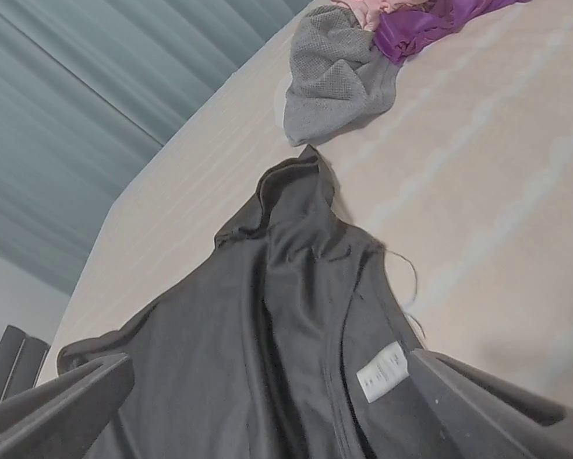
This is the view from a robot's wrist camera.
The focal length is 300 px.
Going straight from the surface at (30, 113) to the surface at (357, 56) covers 181 centimeters.
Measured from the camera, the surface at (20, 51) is 103 centimeters away.
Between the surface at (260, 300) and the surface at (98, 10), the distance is 158 centimeters.
